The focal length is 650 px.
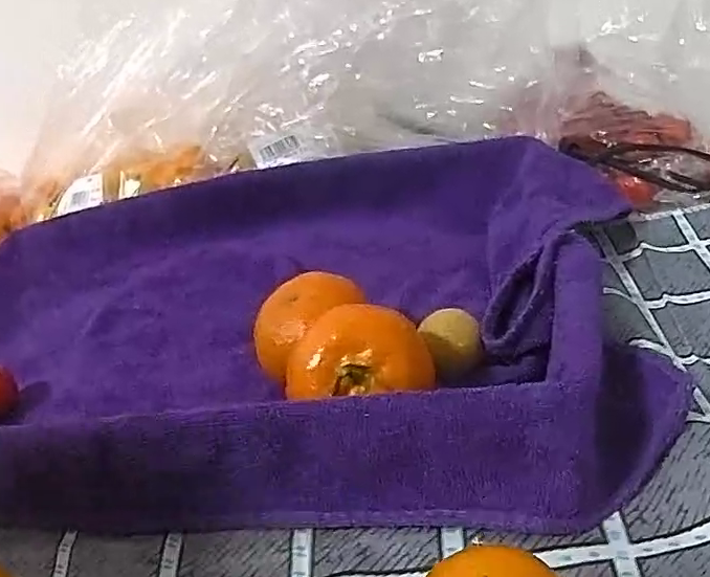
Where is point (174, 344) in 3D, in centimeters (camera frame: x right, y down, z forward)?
(-7.8, 2.1, 27.1)

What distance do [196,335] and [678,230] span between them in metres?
0.219

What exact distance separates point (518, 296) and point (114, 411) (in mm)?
157

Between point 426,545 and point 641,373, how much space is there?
0.271 feet

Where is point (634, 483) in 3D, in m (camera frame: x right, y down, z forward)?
(0.073, 0.050, 0.152)

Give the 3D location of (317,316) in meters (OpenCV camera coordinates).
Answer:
(-0.012, 0.009, 0.208)

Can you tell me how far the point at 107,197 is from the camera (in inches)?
16.34

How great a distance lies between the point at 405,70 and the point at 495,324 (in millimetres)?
186

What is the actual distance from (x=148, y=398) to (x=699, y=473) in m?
0.194

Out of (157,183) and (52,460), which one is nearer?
(52,460)

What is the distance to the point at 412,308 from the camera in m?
0.253

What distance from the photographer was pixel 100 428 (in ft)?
0.572

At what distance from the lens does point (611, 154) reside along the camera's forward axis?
1.068ft

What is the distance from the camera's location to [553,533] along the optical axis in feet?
0.483

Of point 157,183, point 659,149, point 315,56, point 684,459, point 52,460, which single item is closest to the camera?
point 684,459

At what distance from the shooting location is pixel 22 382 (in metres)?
0.280

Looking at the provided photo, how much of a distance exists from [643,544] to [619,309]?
107 millimetres

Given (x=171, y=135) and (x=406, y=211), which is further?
(x=171, y=135)

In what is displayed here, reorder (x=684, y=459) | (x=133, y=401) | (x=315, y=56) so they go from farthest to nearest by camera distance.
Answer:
(x=315, y=56) > (x=133, y=401) > (x=684, y=459)

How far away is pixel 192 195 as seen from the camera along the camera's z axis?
0.359 metres

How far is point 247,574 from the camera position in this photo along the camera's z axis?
16.2 cm

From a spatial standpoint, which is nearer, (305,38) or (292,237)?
(292,237)

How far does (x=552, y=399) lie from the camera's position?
0.147m
